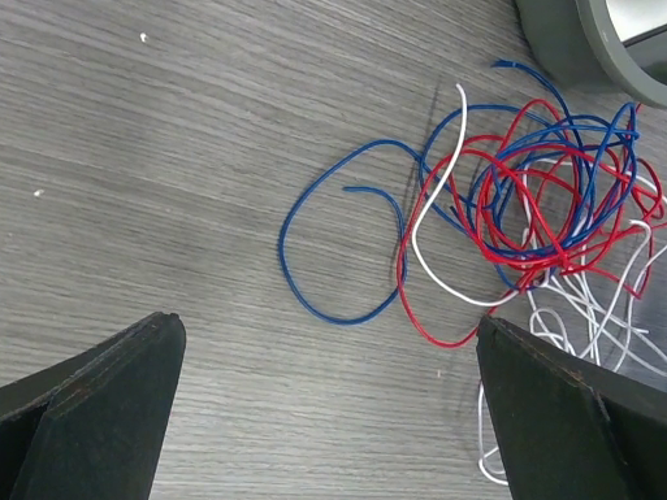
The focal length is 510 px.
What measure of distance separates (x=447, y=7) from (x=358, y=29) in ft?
0.162

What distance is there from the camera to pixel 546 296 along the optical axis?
0.288 metres

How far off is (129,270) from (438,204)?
0.148m

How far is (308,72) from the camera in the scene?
8.92 inches

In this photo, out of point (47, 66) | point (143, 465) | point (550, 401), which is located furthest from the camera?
point (47, 66)

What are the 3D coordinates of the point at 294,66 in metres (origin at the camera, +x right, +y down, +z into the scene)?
(-0.017, -0.079, 0.224)

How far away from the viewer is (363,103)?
23.7cm

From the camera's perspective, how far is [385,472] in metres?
0.261

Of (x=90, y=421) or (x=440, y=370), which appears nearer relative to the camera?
(x=90, y=421)

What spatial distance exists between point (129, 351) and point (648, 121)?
0.315 m

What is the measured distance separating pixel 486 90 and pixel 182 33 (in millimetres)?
148

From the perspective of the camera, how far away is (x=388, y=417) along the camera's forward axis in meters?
0.259

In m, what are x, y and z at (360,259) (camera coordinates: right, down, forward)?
(0.013, 0.004, 0.245)

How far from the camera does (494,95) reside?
10.29 inches

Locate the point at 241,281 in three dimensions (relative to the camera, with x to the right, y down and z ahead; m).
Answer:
(-0.041, 0.014, 0.225)

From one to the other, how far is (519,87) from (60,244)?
9.03 inches

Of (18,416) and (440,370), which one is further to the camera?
(440,370)

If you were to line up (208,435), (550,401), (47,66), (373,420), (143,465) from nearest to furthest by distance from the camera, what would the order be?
(550,401) < (143,465) < (47,66) < (208,435) < (373,420)

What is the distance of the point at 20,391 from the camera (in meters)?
0.089

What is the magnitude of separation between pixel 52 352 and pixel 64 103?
0.318 ft

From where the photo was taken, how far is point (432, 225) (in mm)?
256

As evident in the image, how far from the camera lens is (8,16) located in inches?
7.32

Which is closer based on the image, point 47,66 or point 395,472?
point 47,66
